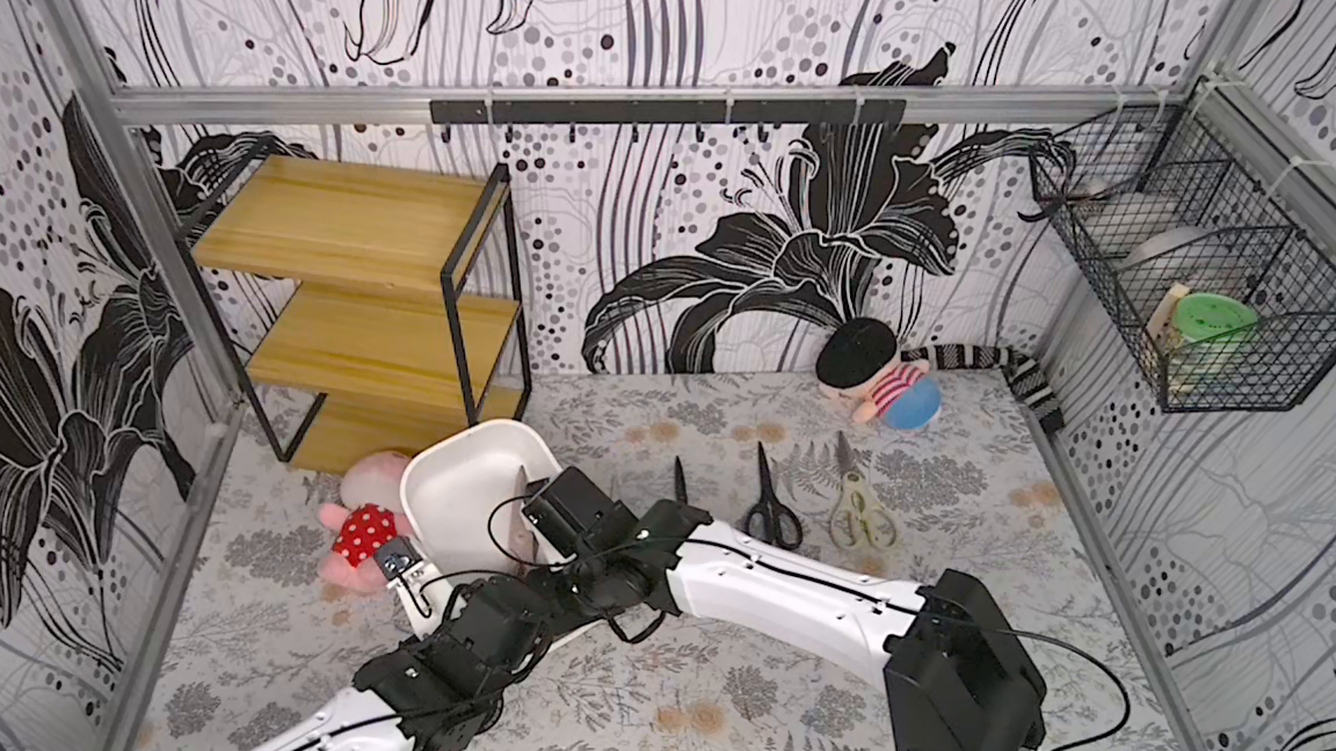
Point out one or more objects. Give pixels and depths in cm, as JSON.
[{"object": "beige handled scissors", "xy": [854, 519], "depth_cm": 106.7}, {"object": "wooden three tier shelf", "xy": [356, 312], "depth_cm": 106.8}]
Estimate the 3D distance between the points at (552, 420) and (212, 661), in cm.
52.3
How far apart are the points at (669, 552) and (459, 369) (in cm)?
37.7
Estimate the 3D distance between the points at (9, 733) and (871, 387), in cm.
107.2
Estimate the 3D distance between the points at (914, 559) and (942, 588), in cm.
53.4
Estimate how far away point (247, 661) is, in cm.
96.2
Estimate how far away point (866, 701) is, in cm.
91.9
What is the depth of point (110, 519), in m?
0.984
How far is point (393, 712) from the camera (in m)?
0.577
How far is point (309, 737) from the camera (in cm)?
53.4
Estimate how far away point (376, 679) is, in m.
0.598
